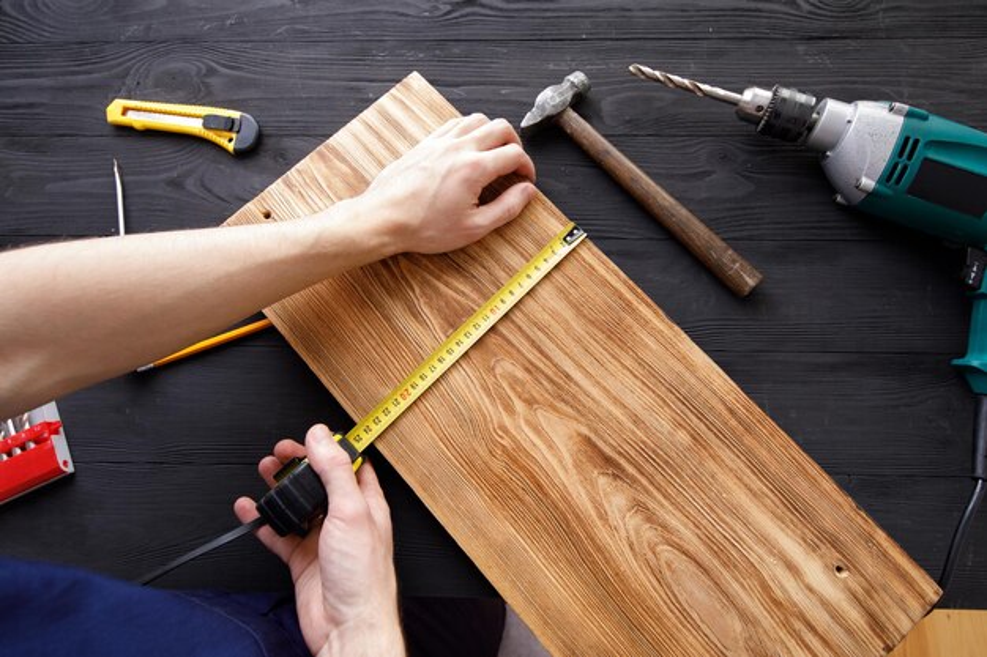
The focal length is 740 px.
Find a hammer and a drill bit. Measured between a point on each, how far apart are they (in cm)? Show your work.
Hammer: at (640, 185), depth ≈ 64.8 cm
Drill bit: at (685, 84), depth ≈ 64.1 cm
Difference across the image ≈ 9.4 cm
Depth difference = 64.8 - 64.1 = 0.7 cm
Straight-line distance = √(difference across the image² + depth difference²) = √(9.4² + 0.7²) = 9.4 cm
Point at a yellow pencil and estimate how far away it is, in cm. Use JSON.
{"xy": [208, 344], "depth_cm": 66.9}
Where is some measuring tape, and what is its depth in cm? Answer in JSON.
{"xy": [301, 476], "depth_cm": 54.2}
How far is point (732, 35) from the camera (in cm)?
68.7
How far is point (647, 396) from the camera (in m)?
0.57
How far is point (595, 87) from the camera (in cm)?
69.2
